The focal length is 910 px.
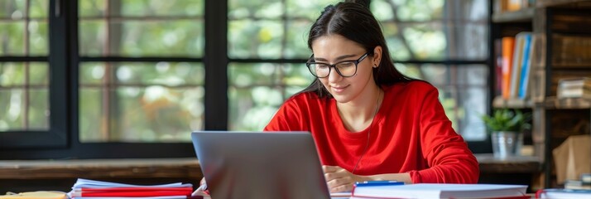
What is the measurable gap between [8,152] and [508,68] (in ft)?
7.24

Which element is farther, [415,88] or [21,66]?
[21,66]

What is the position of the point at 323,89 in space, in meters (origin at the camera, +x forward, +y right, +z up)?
(2.62, 0.08, 0.03)

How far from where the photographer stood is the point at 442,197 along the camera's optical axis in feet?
5.52

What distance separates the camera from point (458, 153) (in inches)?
90.5

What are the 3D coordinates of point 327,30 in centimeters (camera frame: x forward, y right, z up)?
(241, 8, 18)

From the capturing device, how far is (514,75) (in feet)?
13.2

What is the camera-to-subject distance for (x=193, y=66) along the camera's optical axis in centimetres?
397

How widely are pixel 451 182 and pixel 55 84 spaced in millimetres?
2143

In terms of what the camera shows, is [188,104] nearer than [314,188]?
No

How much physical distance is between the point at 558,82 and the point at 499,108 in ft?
1.35

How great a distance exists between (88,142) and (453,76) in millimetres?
1692

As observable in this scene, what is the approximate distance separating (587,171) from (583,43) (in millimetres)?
582

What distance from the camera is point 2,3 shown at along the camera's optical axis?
379 cm

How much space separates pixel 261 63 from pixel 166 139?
53 cm

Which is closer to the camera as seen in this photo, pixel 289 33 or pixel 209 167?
pixel 209 167

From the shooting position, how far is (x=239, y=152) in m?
1.83

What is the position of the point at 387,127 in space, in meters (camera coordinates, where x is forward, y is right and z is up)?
(2.52, 0.26, -0.08)

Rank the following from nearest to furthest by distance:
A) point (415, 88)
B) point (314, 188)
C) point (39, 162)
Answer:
point (314, 188) < point (415, 88) < point (39, 162)

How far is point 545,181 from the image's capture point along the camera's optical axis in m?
3.98

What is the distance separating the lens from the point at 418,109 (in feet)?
8.16

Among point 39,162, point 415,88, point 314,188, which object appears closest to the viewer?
point 314,188

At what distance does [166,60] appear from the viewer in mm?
3922
